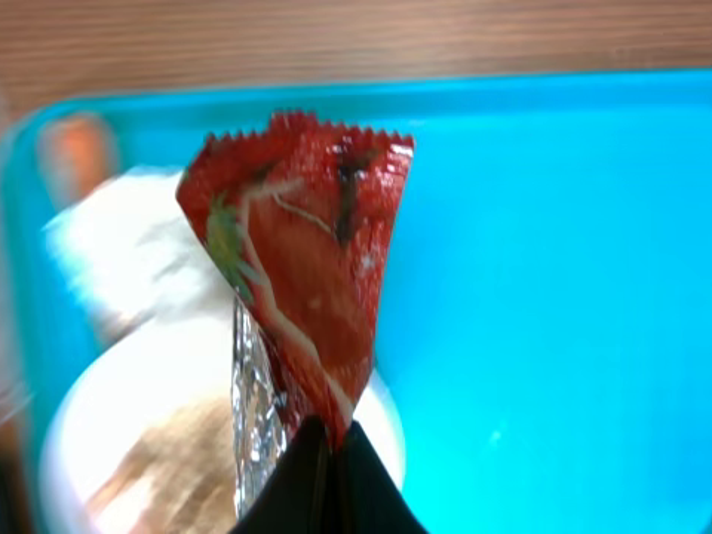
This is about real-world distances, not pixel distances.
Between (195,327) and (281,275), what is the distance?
0.17 m

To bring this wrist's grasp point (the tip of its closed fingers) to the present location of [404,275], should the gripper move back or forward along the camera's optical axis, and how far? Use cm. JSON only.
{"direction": "forward", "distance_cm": 17.7}

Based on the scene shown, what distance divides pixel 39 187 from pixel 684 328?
0.37 meters

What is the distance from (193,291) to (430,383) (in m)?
0.14

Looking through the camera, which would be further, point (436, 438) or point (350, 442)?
point (436, 438)

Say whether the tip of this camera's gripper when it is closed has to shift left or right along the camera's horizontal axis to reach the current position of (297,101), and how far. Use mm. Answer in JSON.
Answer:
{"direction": "left", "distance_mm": 24}

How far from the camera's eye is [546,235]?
0.27 metres

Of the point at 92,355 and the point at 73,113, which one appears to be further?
the point at 92,355

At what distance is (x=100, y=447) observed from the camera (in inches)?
10.38

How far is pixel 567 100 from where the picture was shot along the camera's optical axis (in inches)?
10.15

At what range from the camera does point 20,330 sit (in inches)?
10.05

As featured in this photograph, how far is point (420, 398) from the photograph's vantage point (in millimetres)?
285

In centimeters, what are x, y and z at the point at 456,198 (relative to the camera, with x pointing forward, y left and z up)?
(26.7, -5.4, 3.8)

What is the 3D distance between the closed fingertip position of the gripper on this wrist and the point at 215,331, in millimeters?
168

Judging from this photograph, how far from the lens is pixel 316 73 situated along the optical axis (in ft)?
0.83

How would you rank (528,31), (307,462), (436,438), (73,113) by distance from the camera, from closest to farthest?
(307,462)
(73,113)
(528,31)
(436,438)

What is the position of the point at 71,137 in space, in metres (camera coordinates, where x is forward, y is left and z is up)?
(0.221, 0.135, 0.062)

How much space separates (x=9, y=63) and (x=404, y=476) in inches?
12.54

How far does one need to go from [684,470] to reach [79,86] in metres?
0.42

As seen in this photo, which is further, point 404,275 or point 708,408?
point 708,408

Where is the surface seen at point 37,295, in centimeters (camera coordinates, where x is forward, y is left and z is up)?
(24.8, 17.0, -1.6)

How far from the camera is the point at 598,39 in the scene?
260 millimetres

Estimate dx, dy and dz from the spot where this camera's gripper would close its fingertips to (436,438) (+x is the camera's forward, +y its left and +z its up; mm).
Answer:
(195, -54, -68)

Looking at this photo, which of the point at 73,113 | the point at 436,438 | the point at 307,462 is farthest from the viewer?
the point at 436,438

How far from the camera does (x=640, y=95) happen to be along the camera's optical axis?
259mm

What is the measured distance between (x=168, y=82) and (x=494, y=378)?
0.24 m

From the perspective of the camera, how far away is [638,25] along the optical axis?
260 millimetres
